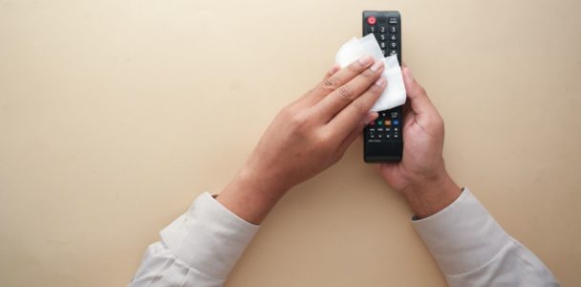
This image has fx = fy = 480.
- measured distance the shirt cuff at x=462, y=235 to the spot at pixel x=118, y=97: 466 millimeters.
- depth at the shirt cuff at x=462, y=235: 570 millimeters.
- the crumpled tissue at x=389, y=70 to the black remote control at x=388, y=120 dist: 59 millimeters.
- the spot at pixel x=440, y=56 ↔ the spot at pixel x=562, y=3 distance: 179 millimeters.
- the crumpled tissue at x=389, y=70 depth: 570 millimeters.
